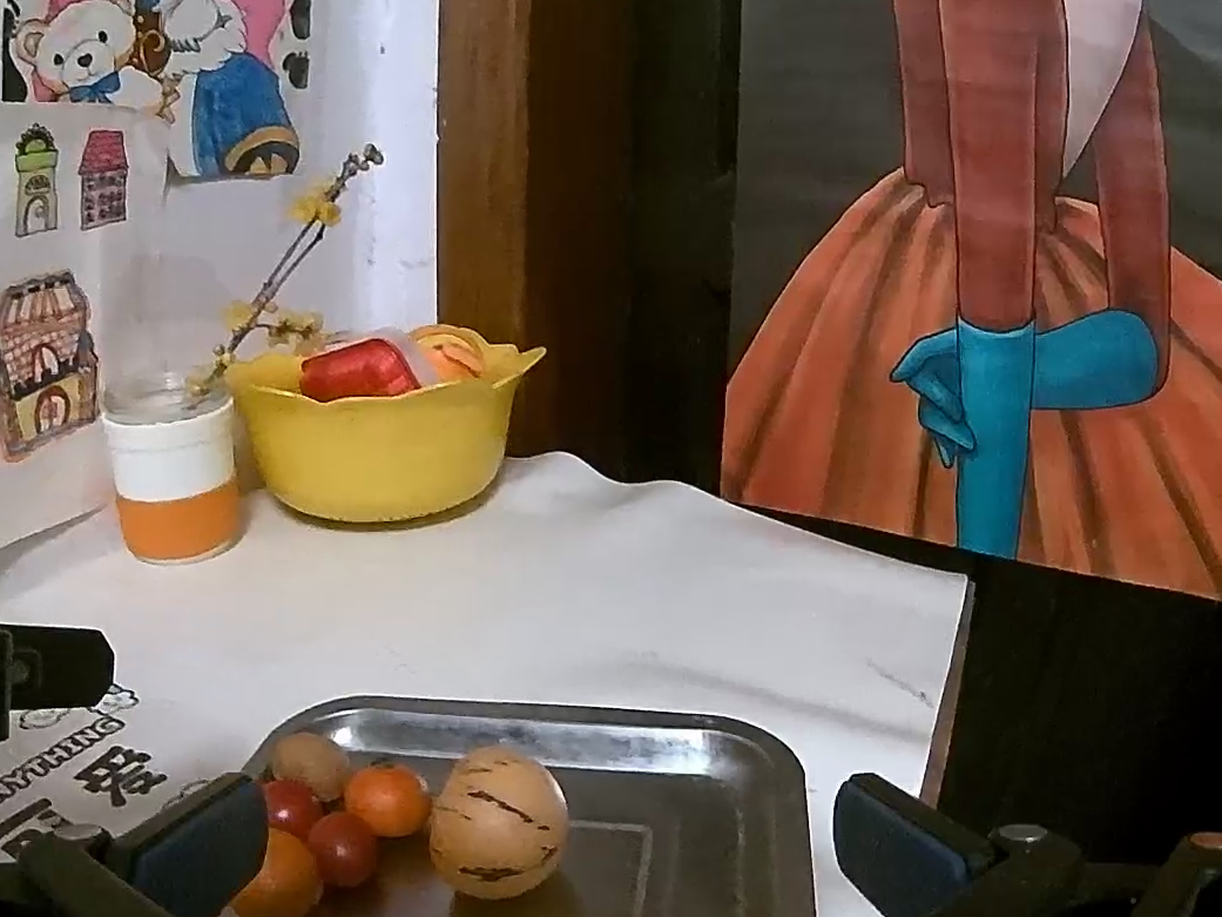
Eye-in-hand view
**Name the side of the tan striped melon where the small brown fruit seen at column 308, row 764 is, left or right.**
left

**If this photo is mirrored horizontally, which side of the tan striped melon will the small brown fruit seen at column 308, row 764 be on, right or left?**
right

